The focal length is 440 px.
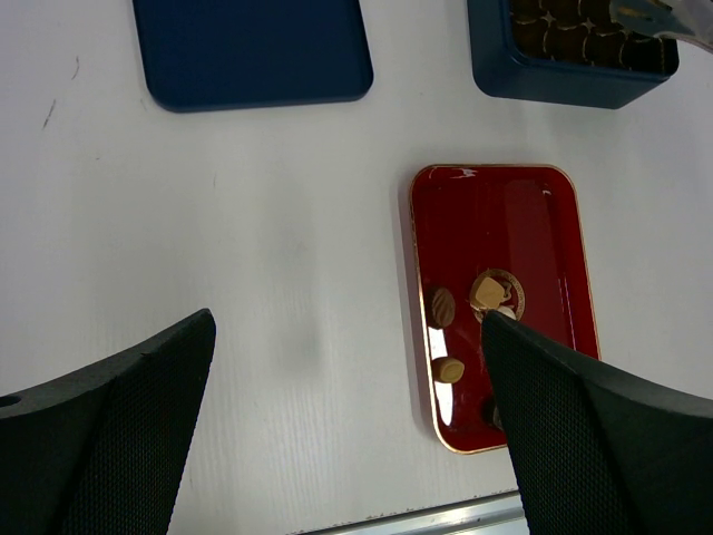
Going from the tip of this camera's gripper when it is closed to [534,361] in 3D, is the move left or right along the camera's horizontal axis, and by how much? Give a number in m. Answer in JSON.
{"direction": "right", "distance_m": 0.047}

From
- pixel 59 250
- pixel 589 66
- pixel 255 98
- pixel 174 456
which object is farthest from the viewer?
pixel 589 66

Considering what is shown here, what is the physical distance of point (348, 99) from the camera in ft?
1.228

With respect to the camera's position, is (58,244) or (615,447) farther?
(58,244)

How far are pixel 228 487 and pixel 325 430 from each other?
80 millimetres

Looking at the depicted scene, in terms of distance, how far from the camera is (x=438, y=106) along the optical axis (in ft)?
1.311

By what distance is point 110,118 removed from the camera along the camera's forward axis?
327 millimetres

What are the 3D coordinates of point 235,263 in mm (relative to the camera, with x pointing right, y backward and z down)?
(-94, -337, -5)

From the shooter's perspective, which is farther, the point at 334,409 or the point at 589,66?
the point at 589,66

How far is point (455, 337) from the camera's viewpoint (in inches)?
14.64

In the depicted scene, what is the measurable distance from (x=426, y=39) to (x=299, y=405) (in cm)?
34.4

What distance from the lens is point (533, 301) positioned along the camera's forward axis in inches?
15.62

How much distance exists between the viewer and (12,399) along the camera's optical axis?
0.258 feet

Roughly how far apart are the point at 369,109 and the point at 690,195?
0.361 metres

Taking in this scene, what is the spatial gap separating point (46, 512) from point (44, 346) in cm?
28.2

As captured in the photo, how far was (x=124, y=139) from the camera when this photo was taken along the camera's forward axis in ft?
1.073

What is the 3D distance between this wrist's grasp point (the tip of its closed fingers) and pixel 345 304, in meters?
0.206

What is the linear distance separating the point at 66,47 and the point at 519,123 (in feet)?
1.273

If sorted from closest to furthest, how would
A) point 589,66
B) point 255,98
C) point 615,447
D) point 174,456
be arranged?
point 615,447, point 174,456, point 255,98, point 589,66

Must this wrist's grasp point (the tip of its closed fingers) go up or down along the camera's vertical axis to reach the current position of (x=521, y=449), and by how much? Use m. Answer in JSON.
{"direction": "down", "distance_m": 0.030}

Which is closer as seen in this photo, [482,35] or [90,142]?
[90,142]

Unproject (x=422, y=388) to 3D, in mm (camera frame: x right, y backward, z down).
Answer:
(54, -362, 98)

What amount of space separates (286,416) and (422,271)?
0.525 ft

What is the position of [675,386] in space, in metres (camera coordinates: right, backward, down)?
(0.314, -0.427, 0.115)

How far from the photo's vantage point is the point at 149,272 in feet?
1.051

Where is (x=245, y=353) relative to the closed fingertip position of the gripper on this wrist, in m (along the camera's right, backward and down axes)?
(-0.081, -0.181, 0.045)

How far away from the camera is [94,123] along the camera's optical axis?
0.323 meters
